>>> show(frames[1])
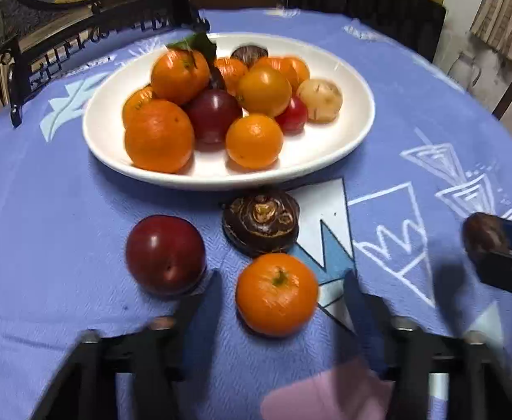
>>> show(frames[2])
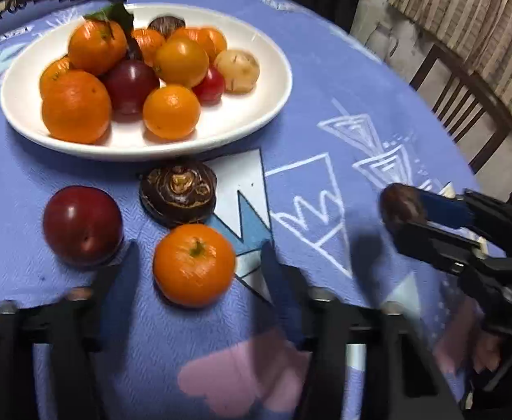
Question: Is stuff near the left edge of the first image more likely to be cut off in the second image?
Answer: yes

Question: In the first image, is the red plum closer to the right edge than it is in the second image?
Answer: yes

